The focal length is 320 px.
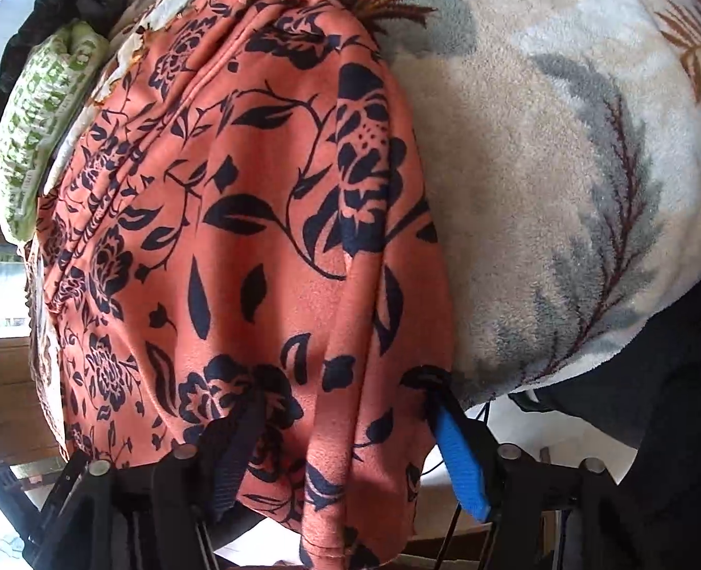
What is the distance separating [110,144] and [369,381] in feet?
0.933

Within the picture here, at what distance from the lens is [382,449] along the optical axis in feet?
0.291

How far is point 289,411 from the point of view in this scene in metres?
0.118

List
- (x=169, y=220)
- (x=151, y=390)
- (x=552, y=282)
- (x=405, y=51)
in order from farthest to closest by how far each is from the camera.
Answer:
1. (x=169, y=220)
2. (x=151, y=390)
3. (x=405, y=51)
4. (x=552, y=282)

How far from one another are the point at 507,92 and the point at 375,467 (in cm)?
13.9

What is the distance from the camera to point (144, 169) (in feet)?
0.600

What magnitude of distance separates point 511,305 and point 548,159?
0.172ft

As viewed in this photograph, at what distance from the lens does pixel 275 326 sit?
4.77 inches

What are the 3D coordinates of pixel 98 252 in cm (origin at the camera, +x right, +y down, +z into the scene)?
(-16.8, -2.5, 15.9)

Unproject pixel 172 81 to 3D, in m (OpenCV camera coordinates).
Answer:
(-0.132, -0.156, 0.171)

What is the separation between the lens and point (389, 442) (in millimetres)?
91

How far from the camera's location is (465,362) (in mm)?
100

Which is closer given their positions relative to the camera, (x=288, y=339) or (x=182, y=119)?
(x=288, y=339)

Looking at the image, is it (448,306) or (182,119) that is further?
(182,119)

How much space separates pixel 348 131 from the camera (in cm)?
9.6

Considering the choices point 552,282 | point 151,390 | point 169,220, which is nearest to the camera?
point 552,282

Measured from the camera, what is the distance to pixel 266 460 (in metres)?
0.110

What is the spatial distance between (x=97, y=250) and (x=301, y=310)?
0.162 metres

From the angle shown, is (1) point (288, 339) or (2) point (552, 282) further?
(1) point (288, 339)

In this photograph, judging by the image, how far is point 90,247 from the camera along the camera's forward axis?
209 mm

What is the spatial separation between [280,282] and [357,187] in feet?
0.164

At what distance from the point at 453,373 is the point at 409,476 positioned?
0.041 meters

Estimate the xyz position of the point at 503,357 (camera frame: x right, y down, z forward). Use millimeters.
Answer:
(52, 24, 95)
